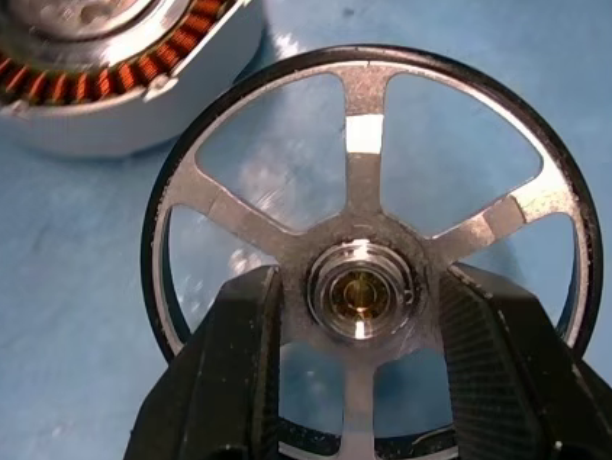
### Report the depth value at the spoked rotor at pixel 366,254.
101 mm.

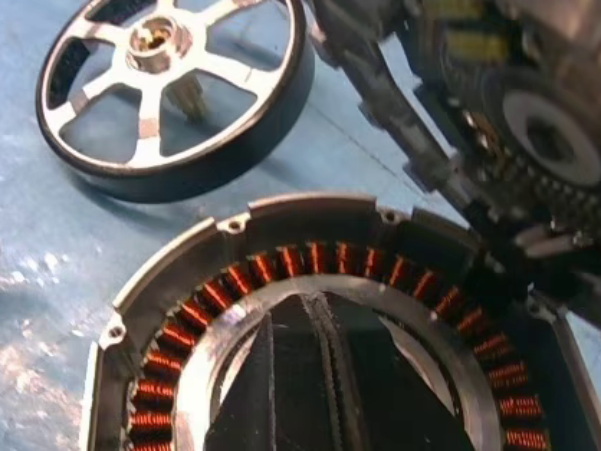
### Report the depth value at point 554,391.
111 mm.

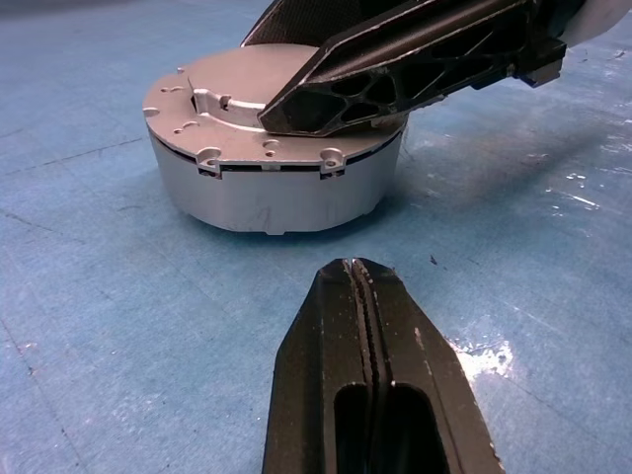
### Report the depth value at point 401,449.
60 mm.

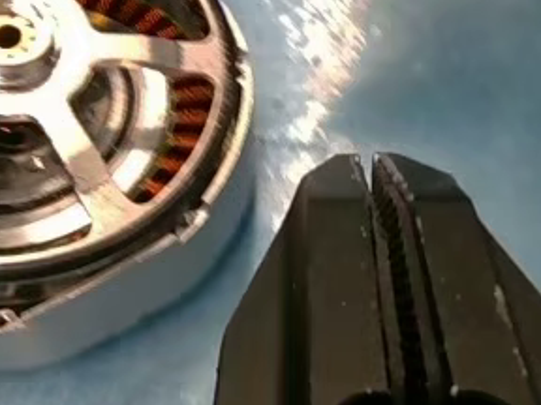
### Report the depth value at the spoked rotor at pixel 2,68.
130 mm.

